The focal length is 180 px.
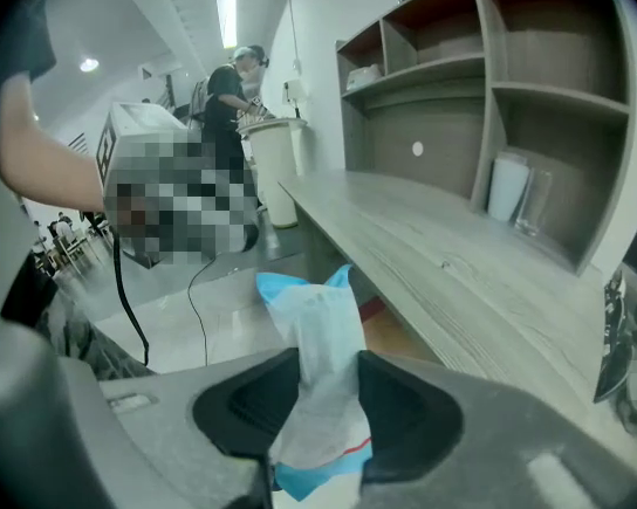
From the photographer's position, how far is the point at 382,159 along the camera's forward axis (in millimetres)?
715

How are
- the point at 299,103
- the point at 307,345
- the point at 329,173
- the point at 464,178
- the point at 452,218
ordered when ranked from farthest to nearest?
the point at 299,103, the point at 329,173, the point at 464,178, the point at 452,218, the point at 307,345

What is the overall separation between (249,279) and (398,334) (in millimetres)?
857

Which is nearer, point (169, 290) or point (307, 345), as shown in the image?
point (307, 345)

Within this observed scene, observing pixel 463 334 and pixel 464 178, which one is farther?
pixel 464 178

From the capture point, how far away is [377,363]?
85mm

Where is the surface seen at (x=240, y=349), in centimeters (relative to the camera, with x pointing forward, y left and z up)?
(78.7, 39.8, -47.1)

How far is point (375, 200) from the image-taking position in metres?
0.413

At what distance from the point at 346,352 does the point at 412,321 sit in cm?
8.0

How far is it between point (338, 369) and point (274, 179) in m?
1.246

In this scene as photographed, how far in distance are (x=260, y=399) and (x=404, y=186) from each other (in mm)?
603

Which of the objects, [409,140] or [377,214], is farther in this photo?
[409,140]

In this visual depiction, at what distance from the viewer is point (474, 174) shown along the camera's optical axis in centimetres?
36.0

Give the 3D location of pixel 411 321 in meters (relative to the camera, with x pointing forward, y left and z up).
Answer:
(0.142, -0.085, -0.061)

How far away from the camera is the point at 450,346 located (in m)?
0.113

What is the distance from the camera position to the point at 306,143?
58.84 inches

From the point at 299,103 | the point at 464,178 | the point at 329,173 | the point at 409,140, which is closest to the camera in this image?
the point at 464,178

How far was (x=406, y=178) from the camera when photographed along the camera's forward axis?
1.974 feet

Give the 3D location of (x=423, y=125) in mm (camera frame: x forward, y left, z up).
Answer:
(459, -341, 437)

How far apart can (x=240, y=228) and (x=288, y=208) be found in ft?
3.928

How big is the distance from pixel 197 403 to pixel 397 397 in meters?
0.080

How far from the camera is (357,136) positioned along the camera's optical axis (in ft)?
2.361

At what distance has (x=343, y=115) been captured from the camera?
0.664 meters
